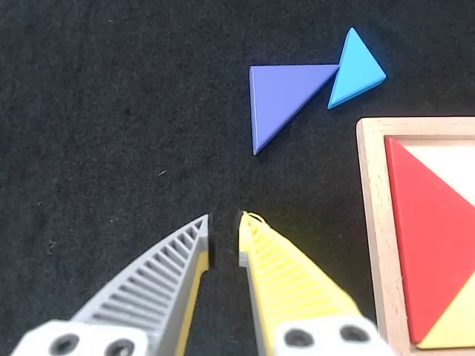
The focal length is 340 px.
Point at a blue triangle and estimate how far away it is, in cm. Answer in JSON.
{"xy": [358, 66], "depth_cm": 17.8}
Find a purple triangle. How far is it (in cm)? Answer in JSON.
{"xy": [282, 97], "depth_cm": 17.3}
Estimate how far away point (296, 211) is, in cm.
16.8
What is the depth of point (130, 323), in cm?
7.6
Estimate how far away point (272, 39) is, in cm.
19.0
